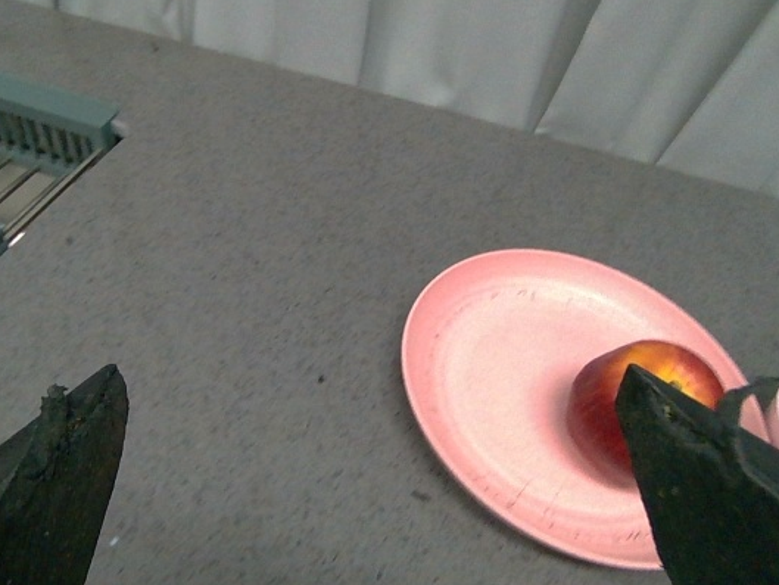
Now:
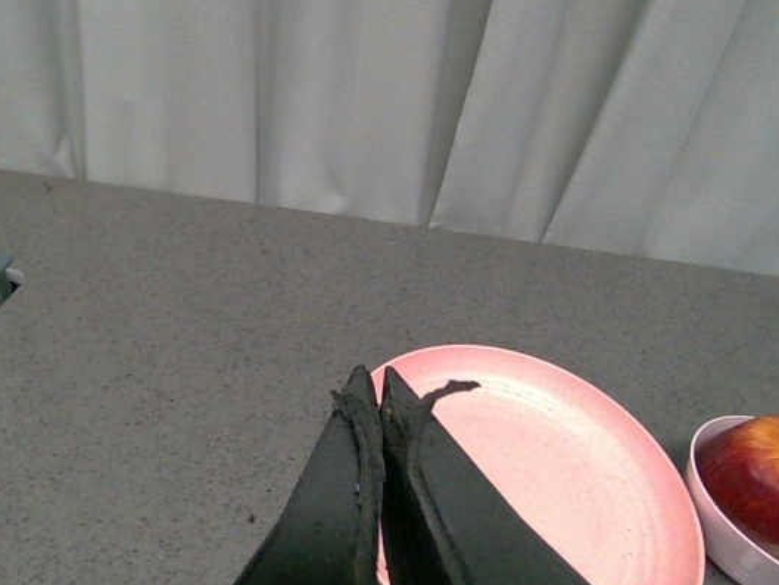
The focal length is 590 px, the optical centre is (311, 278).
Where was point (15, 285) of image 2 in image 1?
[119, 137]
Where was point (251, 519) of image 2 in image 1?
[320, 379]
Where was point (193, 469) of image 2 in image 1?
[271, 326]
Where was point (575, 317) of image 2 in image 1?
[676, 245]
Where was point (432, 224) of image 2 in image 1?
[538, 130]
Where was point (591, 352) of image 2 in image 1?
[687, 283]
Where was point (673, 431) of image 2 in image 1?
[762, 372]
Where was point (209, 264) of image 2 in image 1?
[305, 141]
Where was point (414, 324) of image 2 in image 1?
[504, 227]
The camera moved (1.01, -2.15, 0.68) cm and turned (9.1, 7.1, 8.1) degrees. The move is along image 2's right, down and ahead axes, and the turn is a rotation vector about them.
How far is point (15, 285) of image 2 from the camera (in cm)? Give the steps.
In image 1: (119, 137)
Lens distortion: small
With the camera's turn undone = (119, 137) rotated by (-9.1, -7.1, -8.1) degrees = (27, 263)
Shift in y = 263 − 285 = -22 px
Pixels from centre = 263 − 278 = -15 px
Depth = (focal length × move down − pixels from centre × move ahead) ÷ shift = (590 × (-2.15) − (-15) × 0.68) ÷ (-22) = (-1268.5 − (-10.2)) ÷ (-22) = -1258.3 ÷ (-22) = 57.2 cm
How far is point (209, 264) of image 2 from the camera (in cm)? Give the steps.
In image 1: (305, 141)
Lens distortion: small
With the camera's turn undone = (305, 141) rotated by (-9.1, -7.1, -8.1) degrees = (220, 243)
Shift in y = 243 − 264 = -21 px
Pixels from centre = 243 − 278 = -35 px
Depth = (focal length × move down − pixels from centre × move ahead) ÷ shift = (590 × (-2.15) − (-35) × 0.68) ÷ (-21) = (-1268.5 − (-23.8)) ÷ (-21) = -1244.7 ÷ (-21) = 59.3 cm
